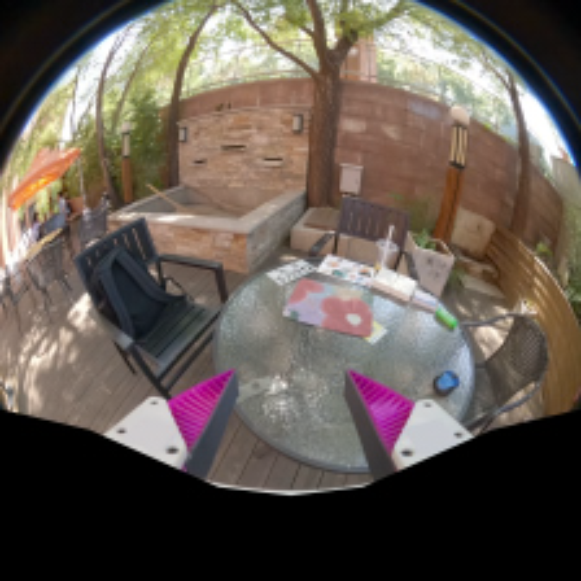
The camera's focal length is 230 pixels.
How far is the brick wall at x=390, y=151 located from the stone planter box at x=224, y=229? A rough figure will do.
=> Approx. 2.7 meters.
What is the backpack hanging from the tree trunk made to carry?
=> The backpack isn't hanging from the tree; it's resting on a chair.
What's the distance to the point at x=268, y=460 from the camera position? A rough figure will do.
=> Approx. 0.9 meters.
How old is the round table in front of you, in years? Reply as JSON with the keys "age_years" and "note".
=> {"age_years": null, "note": "I can't tell the table's age from a photo."}
distance camera the brick wall at x=390, y=151
A rough figure will do.
=> Approx. 2.7 meters.
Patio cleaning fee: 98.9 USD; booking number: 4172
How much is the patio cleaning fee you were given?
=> 98.9 USD
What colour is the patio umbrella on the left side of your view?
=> The umbrella is orange.
